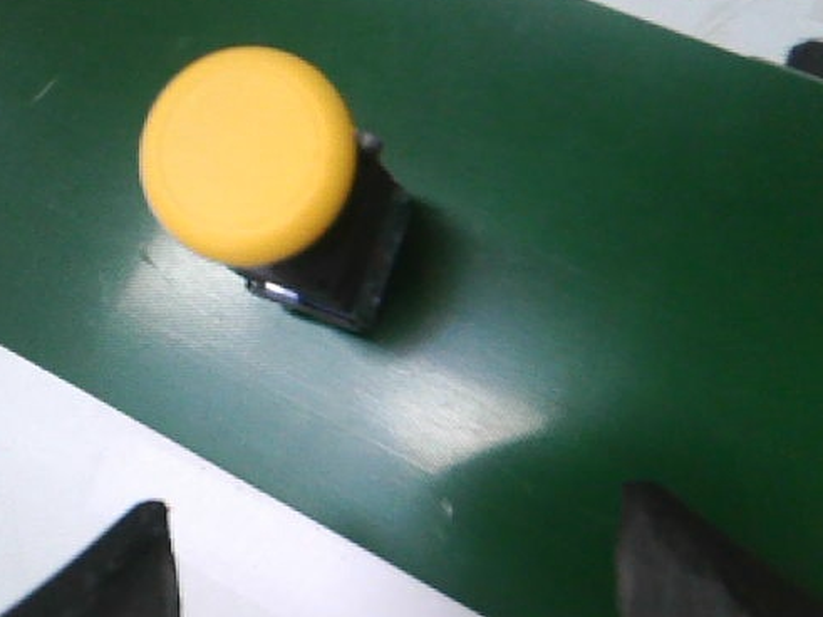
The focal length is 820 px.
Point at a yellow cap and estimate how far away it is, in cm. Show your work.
Location: (247, 153)
Endpoints: (172, 232), (326, 78)
Apparent size = sqrt((326 - 172)^2 + (232 - 78)^2) = 218 px
Physical size: about 3.4 cm
Depth = focal length * physical size / apparent size = 820 * 3.4 / 218 = 12.8 cm
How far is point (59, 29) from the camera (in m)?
0.233
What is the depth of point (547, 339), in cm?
19.9
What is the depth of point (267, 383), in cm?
20.9
